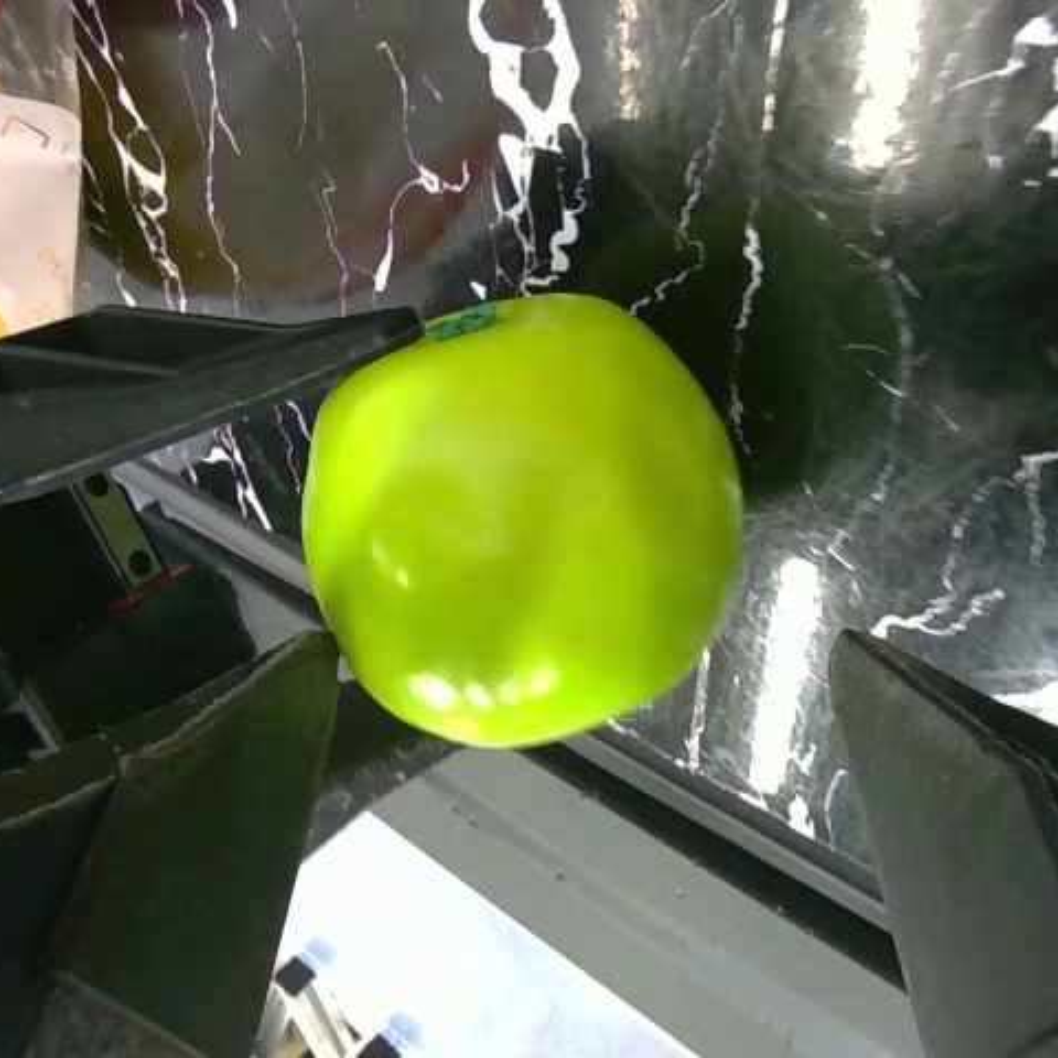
| the green apple width estimate | 7.3 cm |
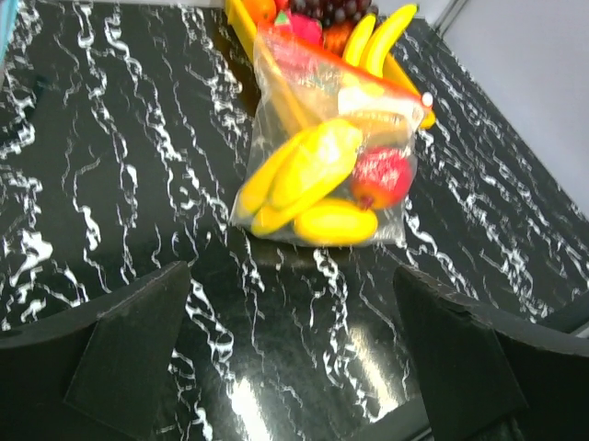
| the bag at 332,164 width estimate | 23.1 cm |
